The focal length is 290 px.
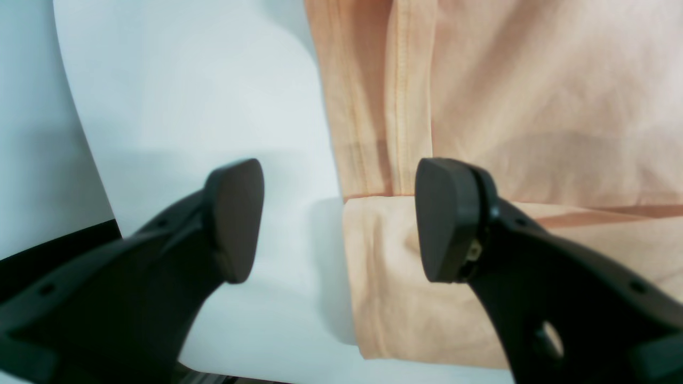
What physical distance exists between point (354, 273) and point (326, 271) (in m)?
0.031

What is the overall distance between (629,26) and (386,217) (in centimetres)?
15.3

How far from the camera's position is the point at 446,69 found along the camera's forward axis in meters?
0.162

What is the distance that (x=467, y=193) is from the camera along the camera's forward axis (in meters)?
0.076

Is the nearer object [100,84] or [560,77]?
[560,77]

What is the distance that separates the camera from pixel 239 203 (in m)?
0.096

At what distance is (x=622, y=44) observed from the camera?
0.135 m

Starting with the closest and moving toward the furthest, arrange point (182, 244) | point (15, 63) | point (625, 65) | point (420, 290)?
point (182, 244), point (625, 65), point (420, 290), point (15, 63)

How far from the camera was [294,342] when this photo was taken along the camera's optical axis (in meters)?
0.253

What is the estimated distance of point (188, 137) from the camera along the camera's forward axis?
234 mm

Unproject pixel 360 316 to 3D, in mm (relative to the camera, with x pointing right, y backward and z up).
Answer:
(9, -209, -88)

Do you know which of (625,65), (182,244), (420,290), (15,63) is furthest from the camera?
(15,63)

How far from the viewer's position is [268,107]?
204 mm

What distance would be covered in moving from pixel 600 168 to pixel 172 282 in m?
0.197

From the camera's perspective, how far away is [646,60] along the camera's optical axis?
13.4 centimetres

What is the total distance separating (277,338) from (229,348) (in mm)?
63

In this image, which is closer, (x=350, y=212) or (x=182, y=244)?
(x=182, y=244)

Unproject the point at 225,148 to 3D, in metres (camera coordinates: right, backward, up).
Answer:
(-0.094, -0.224, 0.037)

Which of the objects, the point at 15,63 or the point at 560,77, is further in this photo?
the point at 15,63

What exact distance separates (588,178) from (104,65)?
36.0 centimetres

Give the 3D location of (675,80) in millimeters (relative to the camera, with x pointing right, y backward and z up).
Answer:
(154, -133, 54)

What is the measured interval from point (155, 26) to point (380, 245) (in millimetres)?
234

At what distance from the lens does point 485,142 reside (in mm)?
165
